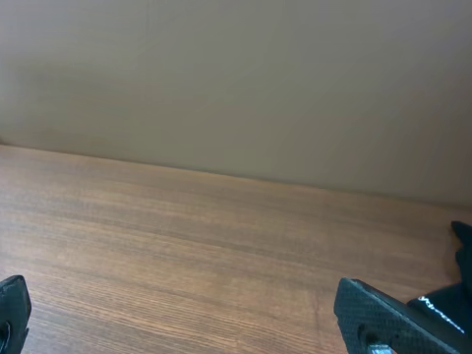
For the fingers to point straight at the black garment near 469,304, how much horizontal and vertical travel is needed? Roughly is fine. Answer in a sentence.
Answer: The alignment correction needed for the black garment near 469,304 in the gripper frame is 303 mm right and 198 mm down.
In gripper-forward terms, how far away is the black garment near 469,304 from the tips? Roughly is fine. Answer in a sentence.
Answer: To be level with the black garment near 469,304, the gripper must still advance 185 mm.
